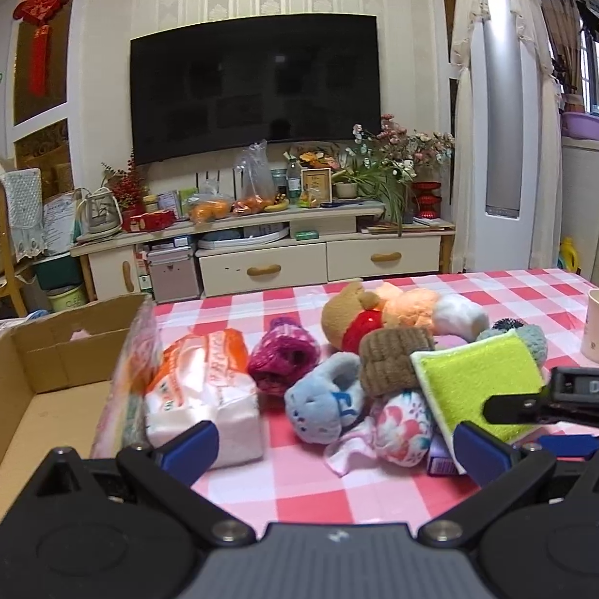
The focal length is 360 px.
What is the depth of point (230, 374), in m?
0.270
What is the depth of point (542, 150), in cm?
116.7
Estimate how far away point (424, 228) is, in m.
1.439
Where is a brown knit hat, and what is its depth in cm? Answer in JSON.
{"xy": [391, 361], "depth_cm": 26.8}
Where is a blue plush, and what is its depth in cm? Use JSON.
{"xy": [325, 402], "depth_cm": 27.0}
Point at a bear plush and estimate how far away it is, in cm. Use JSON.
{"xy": [352, 315], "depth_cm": 36.6}
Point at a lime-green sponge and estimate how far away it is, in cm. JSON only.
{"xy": [476, 383], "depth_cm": 25.9}
